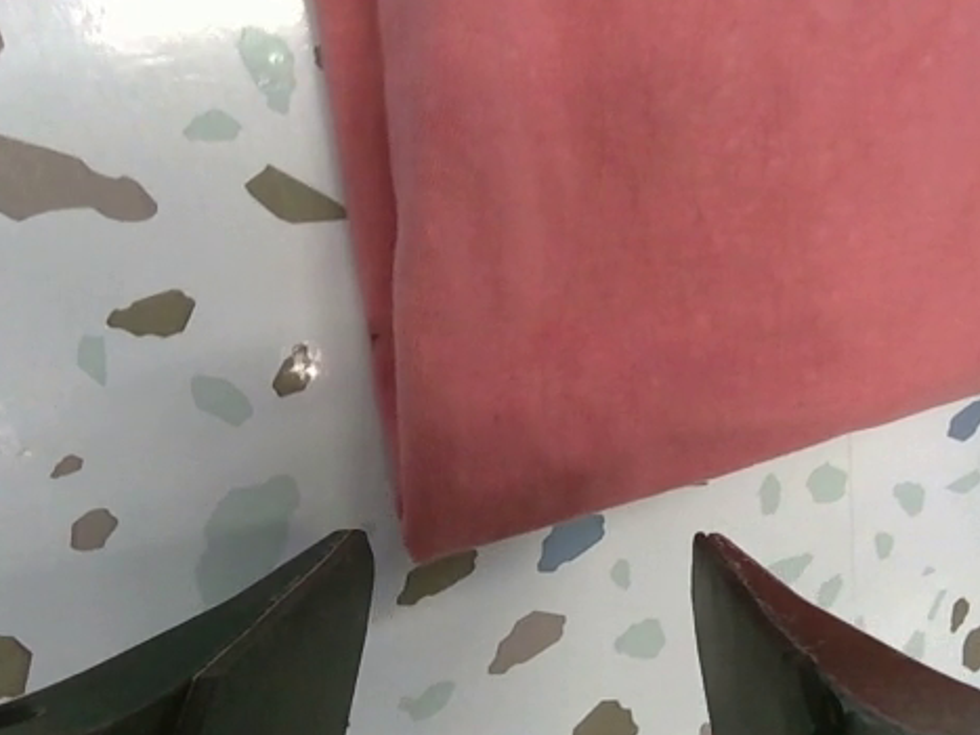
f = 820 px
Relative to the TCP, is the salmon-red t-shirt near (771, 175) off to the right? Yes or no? Yes
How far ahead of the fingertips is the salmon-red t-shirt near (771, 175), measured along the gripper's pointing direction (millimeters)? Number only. 74
